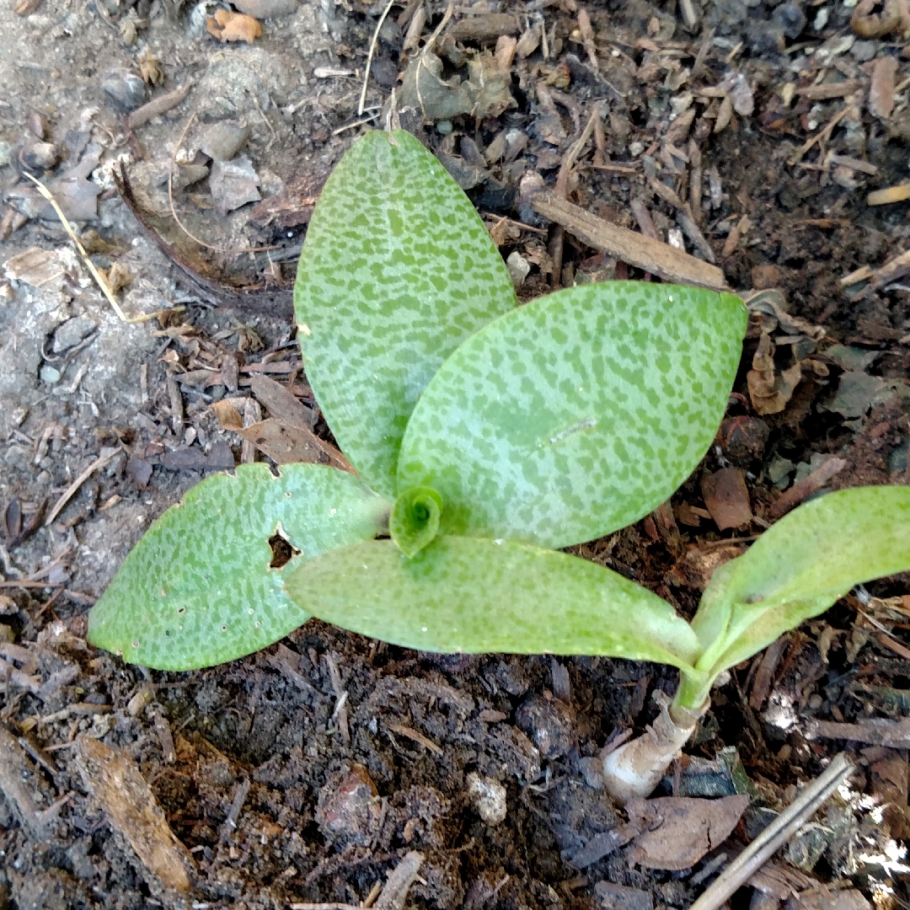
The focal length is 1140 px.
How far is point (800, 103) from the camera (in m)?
0.254
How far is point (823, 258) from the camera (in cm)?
24.1
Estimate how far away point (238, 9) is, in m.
0.257
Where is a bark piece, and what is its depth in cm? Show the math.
Pixel: (133, 811)
Endpoints: (82, 737), (188, 890)
Size in the image = sqrt((188 - 82)^2 + (890 - 737)^2) = 186 px
Actual size ≈ 2.9 cm
Depth = focal length * actual size / size in the image = 1140 * 2.9 / 186 = 17.8 cm
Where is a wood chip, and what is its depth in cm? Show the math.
Pixel: (629, 245)
Endpoints: (532, 201), (728, 288)
Size in the image = sqrt((728 - 532)^2 + (288 - 201)^2) = 214 px
Actual size ≈ 4.4 cm
Depth = focal length * actual size / size in the image = 1140 * 4.4 / 214 = 23.4 cm
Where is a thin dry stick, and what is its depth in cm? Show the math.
Pixel: (78, 247)
Endpoints: (29, 173), (125, 321)
Size in the image = sqrt((125 - 29)^2 + (321 - 173)^2) = 176 px
Actual size ≈ 3.6 cm
Depth = focal length * actual size / size in the image = 1140 * 3.6 / 176 = 23.3 cm
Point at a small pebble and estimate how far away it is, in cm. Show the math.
Pixel: (349, 807)
Endpoints: (345, 843), (353, 764)
Size in the image = sqrt((353 - 345)^2 + (843 - 764)^2) = 79 px
Actual size ≈ 1.2 cm
Depth = focal length * actual size / size in the image = 1140 * 1.2 / 79 = 17.3 cm
